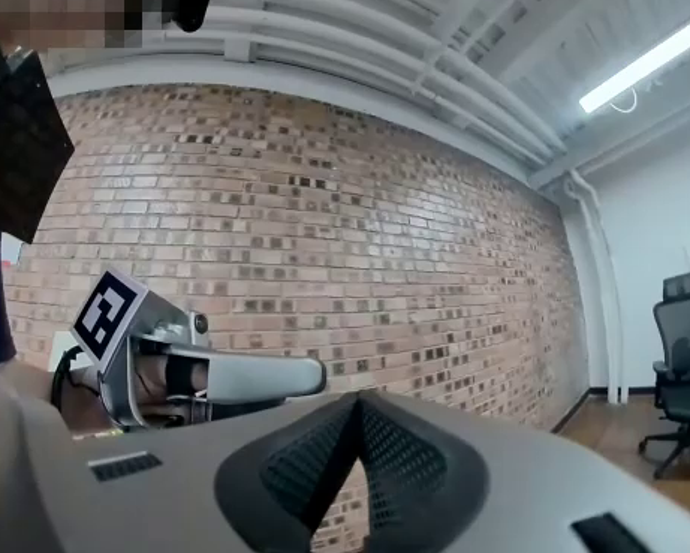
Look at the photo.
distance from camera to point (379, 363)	86.8 cm
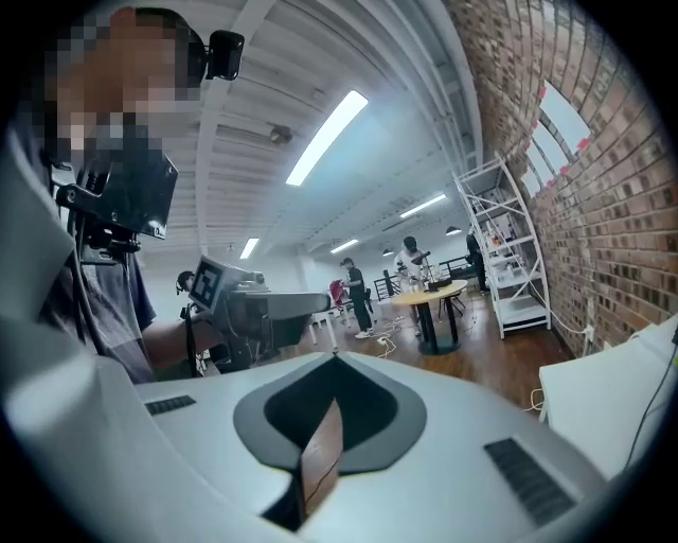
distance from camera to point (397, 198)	372.6 cm
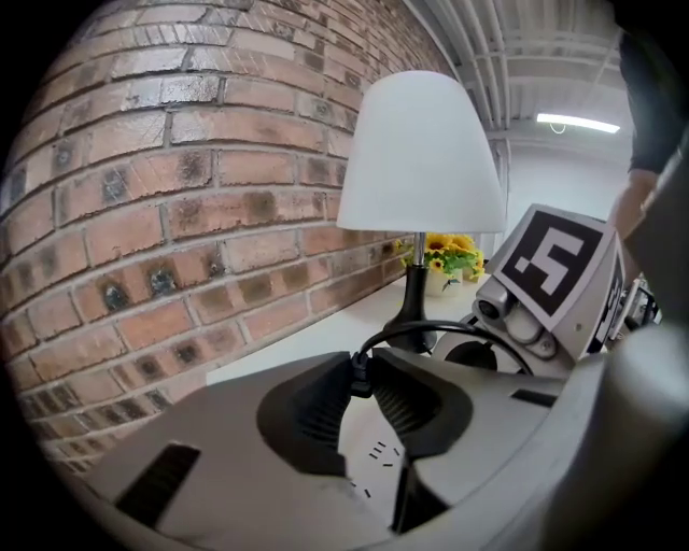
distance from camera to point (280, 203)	22.3 cm
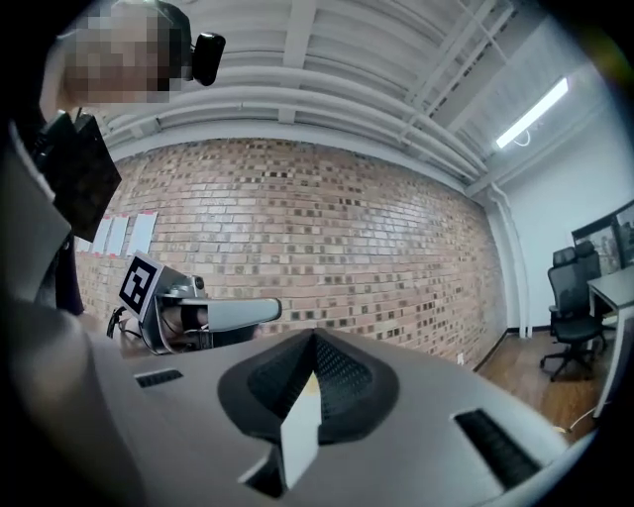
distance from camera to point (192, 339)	11.6 cm
